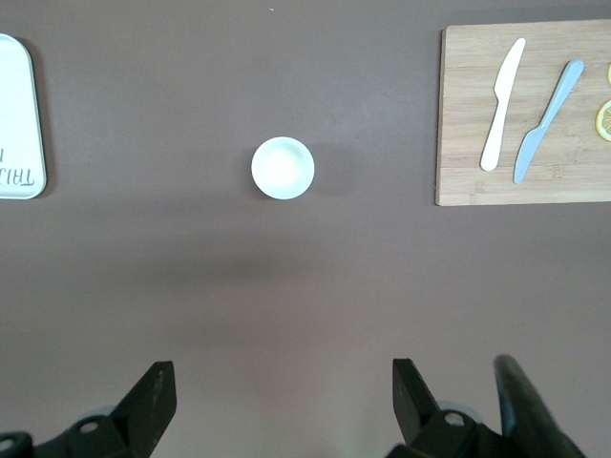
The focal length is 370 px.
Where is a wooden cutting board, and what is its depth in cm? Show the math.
Location: (569, 171)
Opposite edges: (523, 24), (523, 202)
Size in the image = 202 - 24 = 178 px
Actual size ≈ 23.6 cm
Distance = focal length × actual size / size in the image = 370 × 23.6 / 178 = 49.1 cm
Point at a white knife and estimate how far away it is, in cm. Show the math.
Location: (503, 85)
Opposite edges: (485, 170), (515, 42)
Size in the image = √((515 - 485)² + (170 - 42)²) = 131 px
Actual size ≈ 16.9 cm
Distance = focal length × actual size / size in the image = 370 × 16.9 / 131 = 47.7 cm
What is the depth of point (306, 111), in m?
0.515
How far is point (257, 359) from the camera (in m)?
0.594
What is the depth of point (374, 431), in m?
0.622
